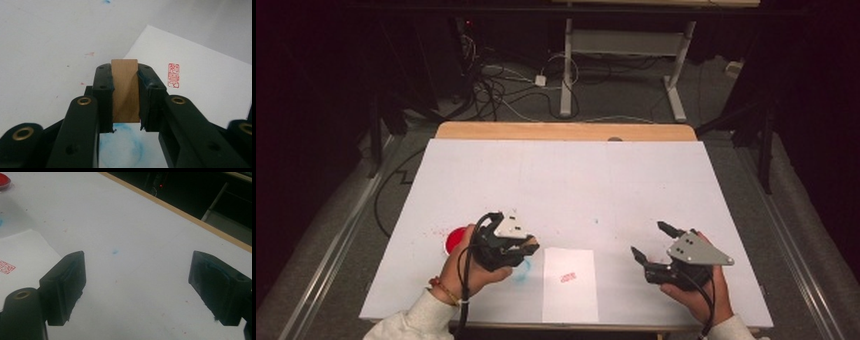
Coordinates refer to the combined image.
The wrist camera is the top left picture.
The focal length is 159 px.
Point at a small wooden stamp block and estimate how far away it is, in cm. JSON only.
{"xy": [125, 90], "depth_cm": 9.8}
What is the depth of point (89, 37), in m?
0.22
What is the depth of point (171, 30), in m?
0.21
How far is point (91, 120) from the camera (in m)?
0.07
